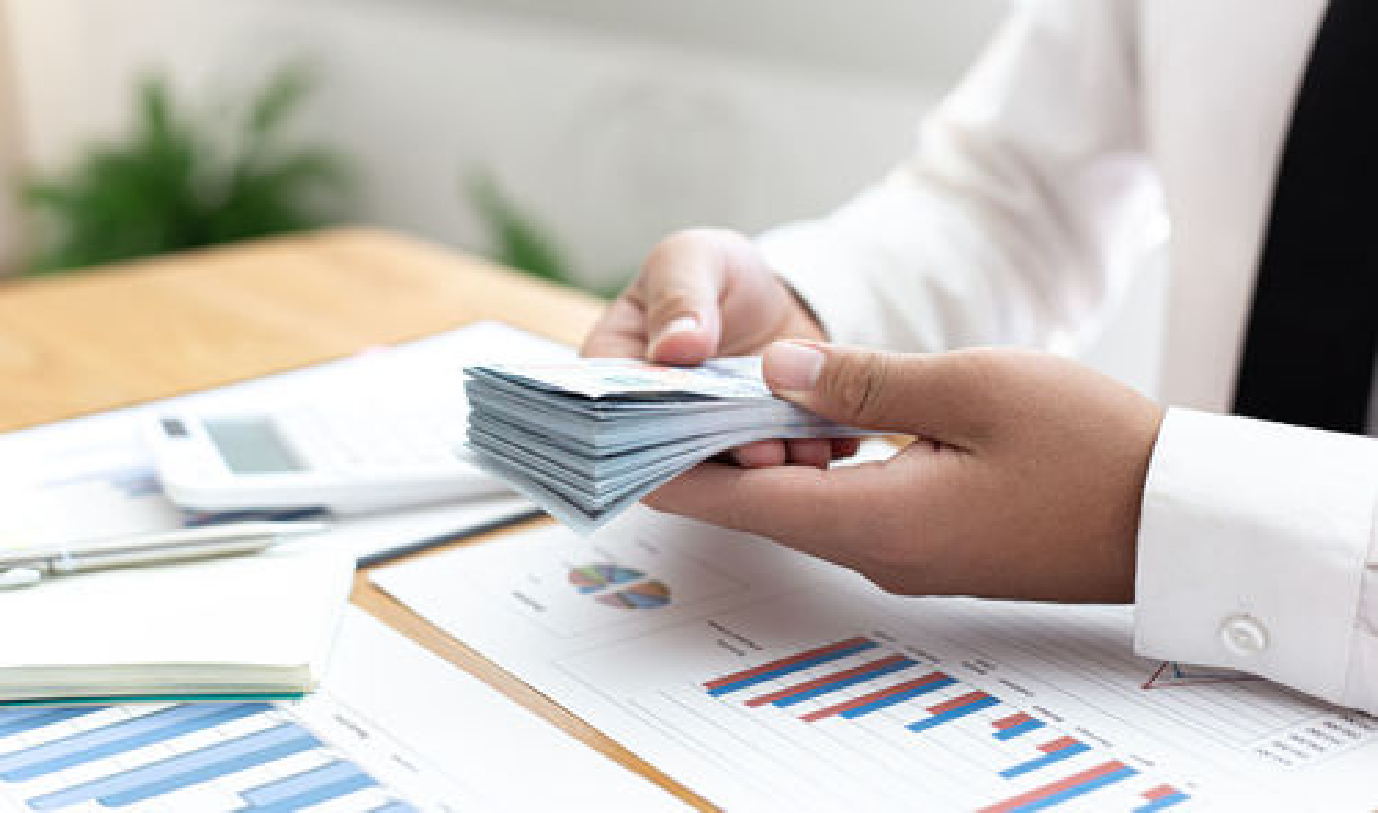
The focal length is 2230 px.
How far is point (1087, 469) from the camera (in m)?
0.762
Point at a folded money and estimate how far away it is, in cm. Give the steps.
Location: (618, 428)
Edges: (467, 442), (872, 434)
Apparent size = √((872 - 467)² + (442 - 434)²) = 405 px
Physical size ≈ 13.8 cm
Distance from the camera = focal length × physical size / apparent size = 2230 × 13.8 / 405 = 76.0 cm
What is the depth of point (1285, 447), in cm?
75.9
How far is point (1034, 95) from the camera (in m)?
1.137
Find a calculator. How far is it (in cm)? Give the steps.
Location: (315, 458)
Edges: (155, 458), (497, 480)
Apparent size = √((497 - 155)² + (480 - 458)²) = 343 px
Physical size ≈ 13.7 cm
Distance from the camera = focal length × physical size / apparent size = 2230 × 13.7 / 343 = 89.1 cm
